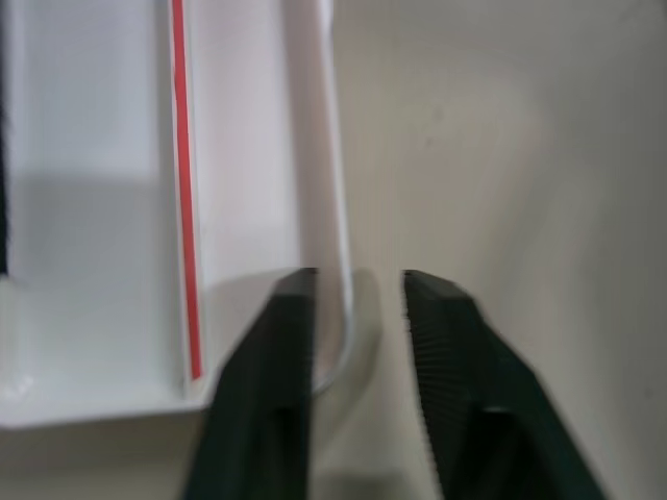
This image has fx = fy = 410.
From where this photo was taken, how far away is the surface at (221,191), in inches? 4.6
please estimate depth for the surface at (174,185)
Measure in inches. 4.5
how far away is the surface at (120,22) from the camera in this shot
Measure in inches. 4.9
